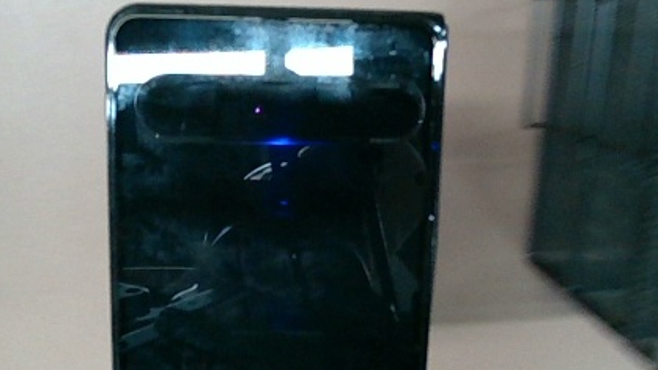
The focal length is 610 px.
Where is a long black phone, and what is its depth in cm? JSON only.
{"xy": [274, 284], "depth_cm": 13.7}
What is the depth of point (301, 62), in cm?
13.0
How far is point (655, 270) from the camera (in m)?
0.319
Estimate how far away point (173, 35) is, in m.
0.129
